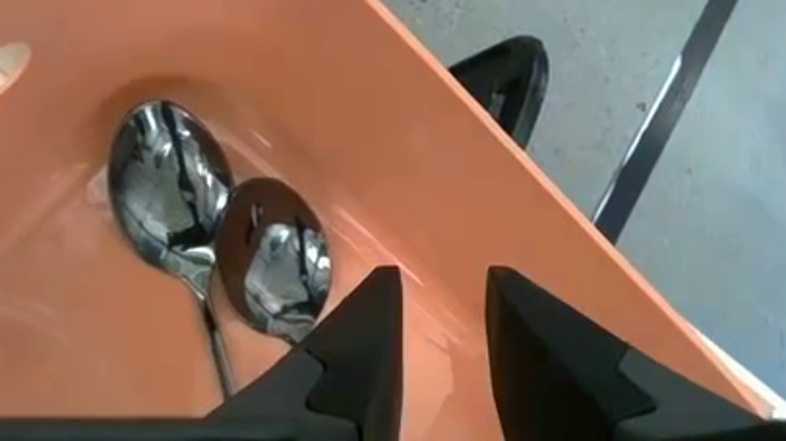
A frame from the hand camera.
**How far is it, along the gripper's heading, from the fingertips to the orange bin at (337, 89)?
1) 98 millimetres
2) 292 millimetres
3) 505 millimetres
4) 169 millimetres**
1)

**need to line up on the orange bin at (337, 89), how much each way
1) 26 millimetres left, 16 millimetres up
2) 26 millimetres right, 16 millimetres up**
1)

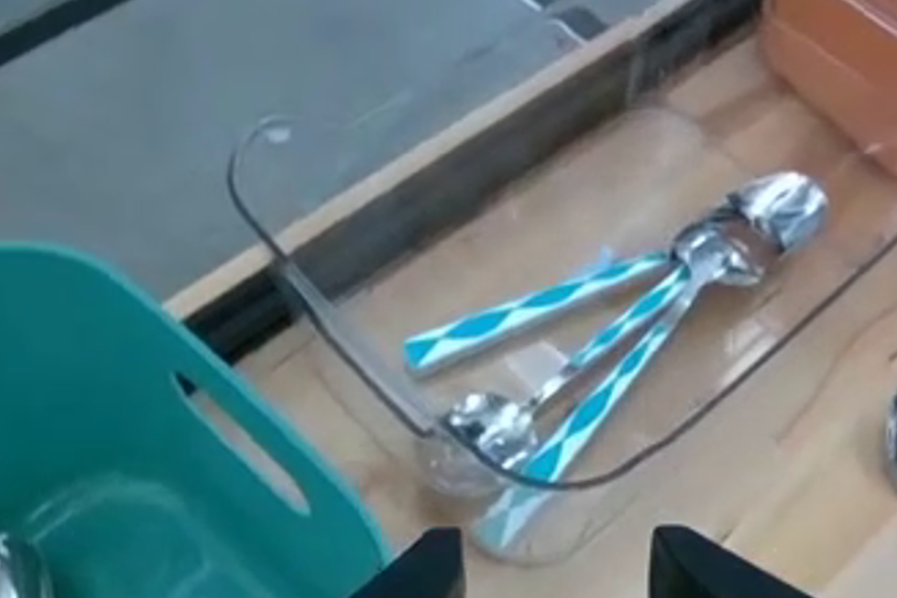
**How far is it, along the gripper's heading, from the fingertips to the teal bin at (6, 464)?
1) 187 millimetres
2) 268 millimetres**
1)

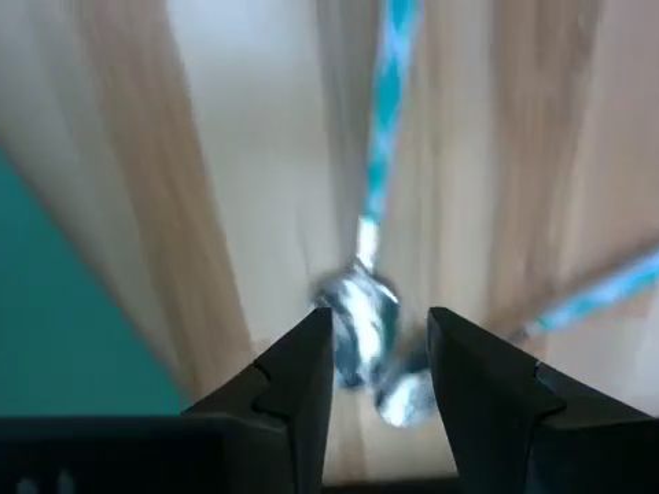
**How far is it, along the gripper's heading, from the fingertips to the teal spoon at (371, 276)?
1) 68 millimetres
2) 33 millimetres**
1)

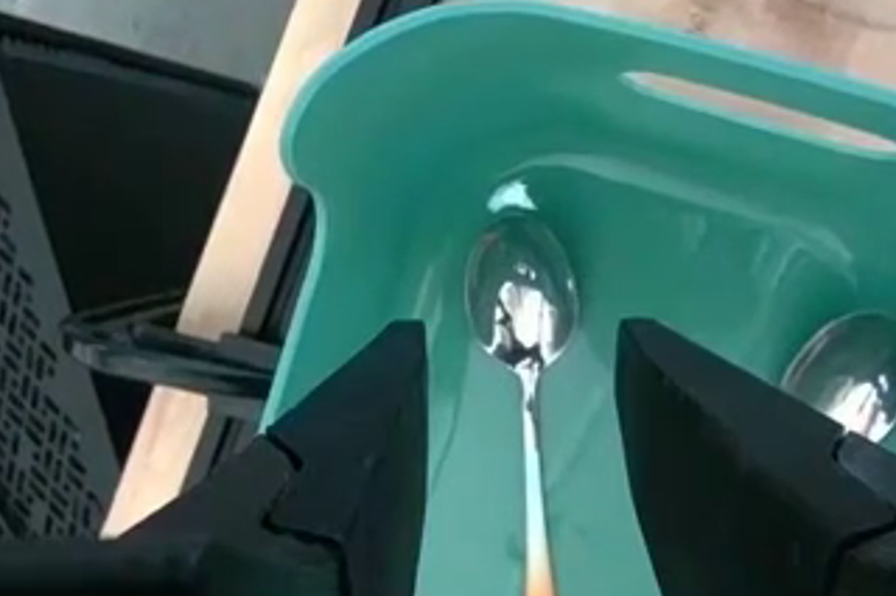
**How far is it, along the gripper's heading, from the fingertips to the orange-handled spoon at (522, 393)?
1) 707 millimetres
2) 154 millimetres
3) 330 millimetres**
2)

